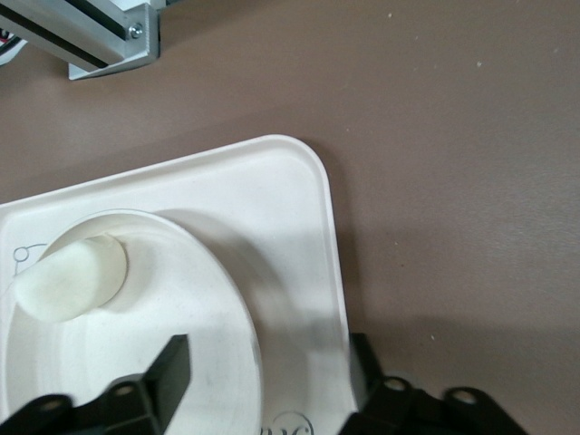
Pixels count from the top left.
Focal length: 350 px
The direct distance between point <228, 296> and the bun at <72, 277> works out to 0.098 meters.
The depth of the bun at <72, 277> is 0.215 meters.
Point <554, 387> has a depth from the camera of 0.158 meters.
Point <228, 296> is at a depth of 0.214 meters.
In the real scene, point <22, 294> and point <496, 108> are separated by 0.285 meters, point to point.
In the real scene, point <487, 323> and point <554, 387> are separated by 0.037 meters, point to point.
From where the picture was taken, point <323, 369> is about 0.189 meters away.
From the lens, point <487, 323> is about 0.169 meters away.
